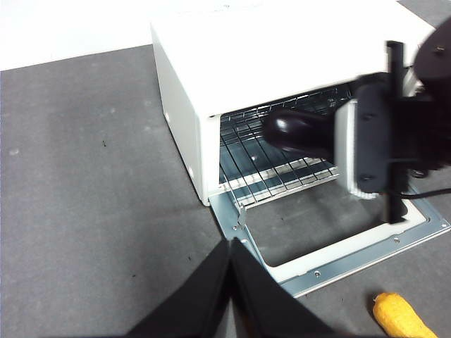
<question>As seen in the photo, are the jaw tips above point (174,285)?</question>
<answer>Yes.</answer>
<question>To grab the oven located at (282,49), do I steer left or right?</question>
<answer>Right, I think.</answer>
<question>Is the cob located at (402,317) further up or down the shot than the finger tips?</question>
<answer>In the shot, the cob located at (402,317) appears further down.</answer>
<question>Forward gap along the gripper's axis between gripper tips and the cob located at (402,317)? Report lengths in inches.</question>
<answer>7.0 inches from the fingertips.</answer>
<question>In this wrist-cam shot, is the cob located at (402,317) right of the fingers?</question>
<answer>Yes.</answer>
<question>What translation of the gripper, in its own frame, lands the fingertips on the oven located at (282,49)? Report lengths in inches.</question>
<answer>It's 2.4 inches to the right, 2.8 inches up and 11.9 inches forward in the gripper's frame.</answer>
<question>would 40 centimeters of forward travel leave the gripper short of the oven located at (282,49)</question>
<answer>No.</answer>
